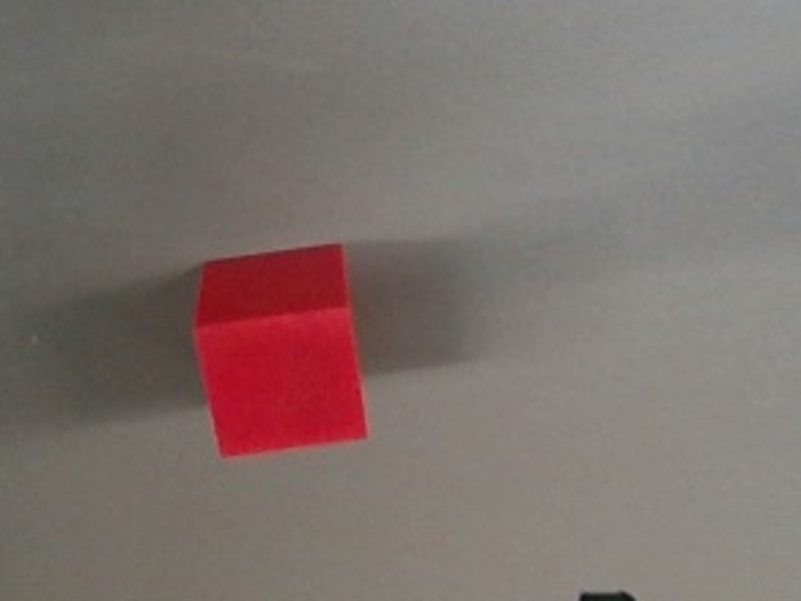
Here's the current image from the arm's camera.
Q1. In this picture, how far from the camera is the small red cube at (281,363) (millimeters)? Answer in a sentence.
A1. The z-distance from the camera to the small red cube at (281,363) is 236 mm.

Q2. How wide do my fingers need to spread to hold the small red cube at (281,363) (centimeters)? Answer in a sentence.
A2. The small red cube at (281,363) is roughly 3.5 cm across.

